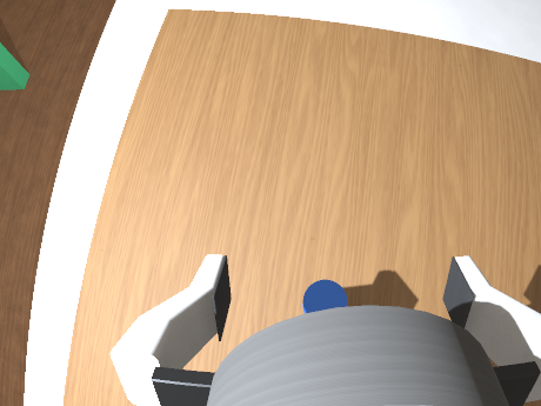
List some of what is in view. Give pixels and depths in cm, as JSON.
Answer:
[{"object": "cylinder", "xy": [324, 297], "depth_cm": 23.9}]

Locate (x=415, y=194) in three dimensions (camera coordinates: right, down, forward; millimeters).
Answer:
(123, -6, 338)

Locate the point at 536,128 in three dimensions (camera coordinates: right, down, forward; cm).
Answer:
(26.2, -7.1, 34.6)

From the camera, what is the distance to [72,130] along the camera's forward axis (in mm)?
384

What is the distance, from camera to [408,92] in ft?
1.20

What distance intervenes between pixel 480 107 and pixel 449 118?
1.46 inches

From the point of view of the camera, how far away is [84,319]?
329 mm

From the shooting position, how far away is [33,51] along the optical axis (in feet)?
4.50

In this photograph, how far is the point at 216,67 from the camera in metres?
0.39

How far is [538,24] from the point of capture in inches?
15.14

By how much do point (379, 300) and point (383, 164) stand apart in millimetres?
116

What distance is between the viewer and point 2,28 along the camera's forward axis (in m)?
1.43

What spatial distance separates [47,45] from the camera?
1.37m
